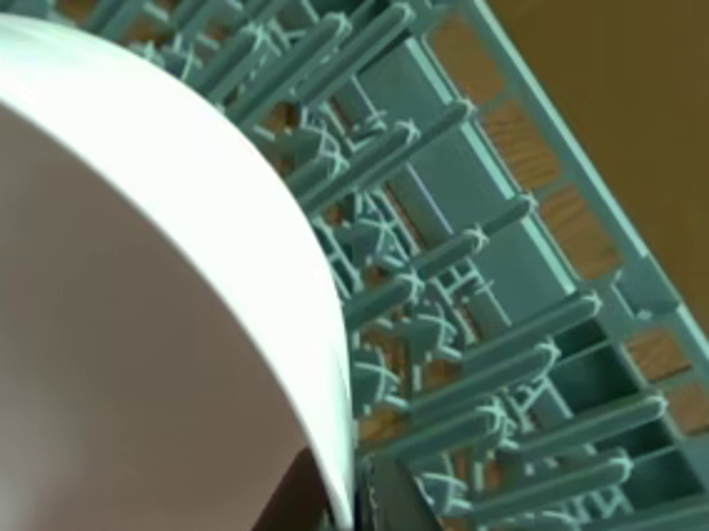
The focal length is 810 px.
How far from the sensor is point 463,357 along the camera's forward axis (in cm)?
38.7

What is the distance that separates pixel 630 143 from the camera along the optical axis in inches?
23.48

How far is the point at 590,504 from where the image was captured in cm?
41.8

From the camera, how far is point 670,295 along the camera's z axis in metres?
0.39

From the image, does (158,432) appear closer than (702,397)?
Yes

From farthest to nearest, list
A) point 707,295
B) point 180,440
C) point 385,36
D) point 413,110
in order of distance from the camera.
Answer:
point 707,295 → point 413,110 → point 385,36 → point 180,440

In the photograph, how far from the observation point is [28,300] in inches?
5.54

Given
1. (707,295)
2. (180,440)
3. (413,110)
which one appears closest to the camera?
(180,440)

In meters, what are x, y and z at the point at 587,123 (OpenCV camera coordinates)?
(0.177, -0.109, 0.611)

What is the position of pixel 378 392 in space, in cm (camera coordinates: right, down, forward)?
(1.0, 5.3, 34.4)

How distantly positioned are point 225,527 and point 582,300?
0.846ft

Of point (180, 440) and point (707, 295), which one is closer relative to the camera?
point (180, 440)

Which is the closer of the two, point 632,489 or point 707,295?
point 632,489

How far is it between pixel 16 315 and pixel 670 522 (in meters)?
0.33

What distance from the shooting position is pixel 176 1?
0.37 m

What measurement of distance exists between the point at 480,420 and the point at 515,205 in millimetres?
95

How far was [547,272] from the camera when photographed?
40.9cm

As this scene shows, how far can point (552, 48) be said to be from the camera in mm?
608

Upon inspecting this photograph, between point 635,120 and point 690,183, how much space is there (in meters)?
0.06

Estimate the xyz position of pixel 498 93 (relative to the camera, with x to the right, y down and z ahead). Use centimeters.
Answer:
(7.1, -8.6, 39.7)

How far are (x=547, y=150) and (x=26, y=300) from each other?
0.986 ft

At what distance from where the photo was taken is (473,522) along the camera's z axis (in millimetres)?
356

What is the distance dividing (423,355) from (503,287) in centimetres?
7.4
